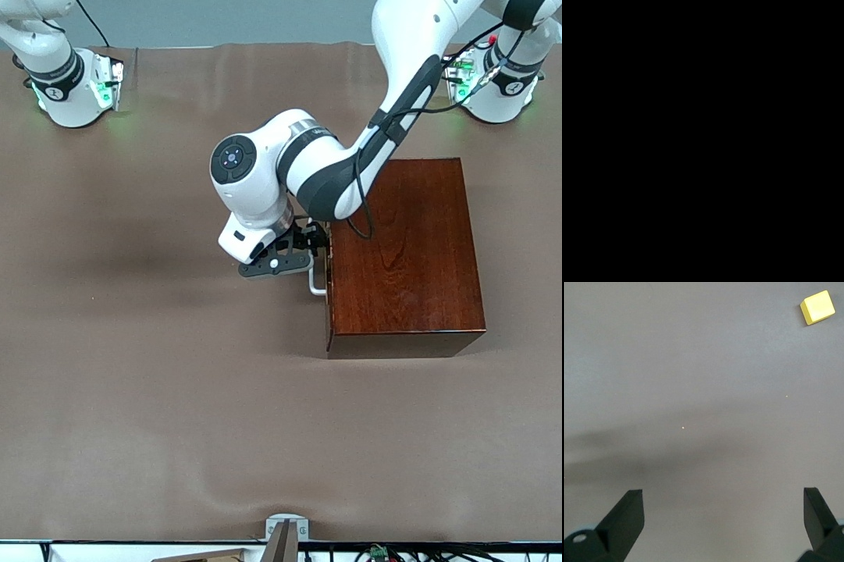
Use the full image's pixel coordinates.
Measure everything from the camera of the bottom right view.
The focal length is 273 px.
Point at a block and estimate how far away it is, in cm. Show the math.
Position in the image: (818, 307)
Opposite edges: (812, 295), (822, 320)
Span in the image = √((822 − 812)² + (320 − 295)²) = 27 px
Actual span ≈ 5.3 cm
Distance from the camera = focal length × actual span ÷ span in the image = 273 × 5.3 ÷ 27 = 53.6 cm
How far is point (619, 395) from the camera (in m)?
0.622
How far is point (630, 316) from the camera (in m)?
0.601
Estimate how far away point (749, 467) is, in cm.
63.2
